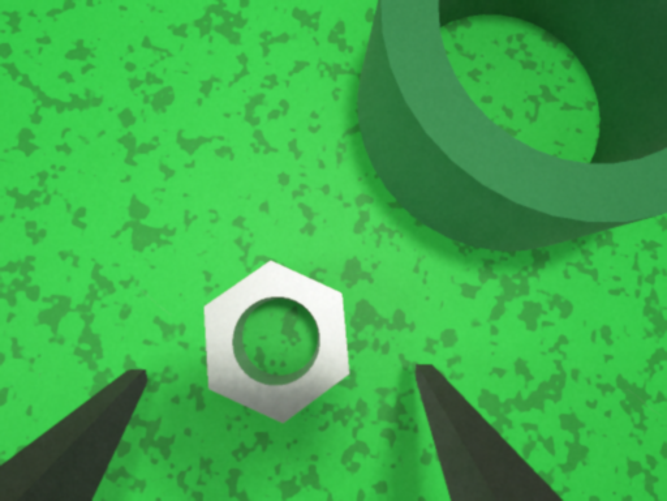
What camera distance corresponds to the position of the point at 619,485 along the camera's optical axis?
0.14 meters

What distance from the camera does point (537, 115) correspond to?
0.16m

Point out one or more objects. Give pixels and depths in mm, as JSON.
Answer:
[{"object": "nut", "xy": [250, 379], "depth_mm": 117}]

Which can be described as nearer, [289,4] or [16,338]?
[16,338]

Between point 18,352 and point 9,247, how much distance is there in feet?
0.11

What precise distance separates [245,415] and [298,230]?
0.06 metres

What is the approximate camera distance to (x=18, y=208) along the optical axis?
0.14m

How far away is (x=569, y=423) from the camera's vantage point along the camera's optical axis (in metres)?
0.14

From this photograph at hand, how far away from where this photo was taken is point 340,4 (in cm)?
15.8

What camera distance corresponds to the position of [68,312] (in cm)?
13.6

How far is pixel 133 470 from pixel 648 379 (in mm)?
170

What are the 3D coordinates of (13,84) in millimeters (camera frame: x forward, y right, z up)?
(145, -109, 57)

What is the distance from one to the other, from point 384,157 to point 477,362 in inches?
2.91

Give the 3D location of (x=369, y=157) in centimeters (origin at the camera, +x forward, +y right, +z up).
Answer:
(14.9, 1.3, 3.3)

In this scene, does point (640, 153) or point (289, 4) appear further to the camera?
point (289, 4)

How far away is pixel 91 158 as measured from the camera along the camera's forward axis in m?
0.14

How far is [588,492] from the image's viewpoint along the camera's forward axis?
0.454 ft
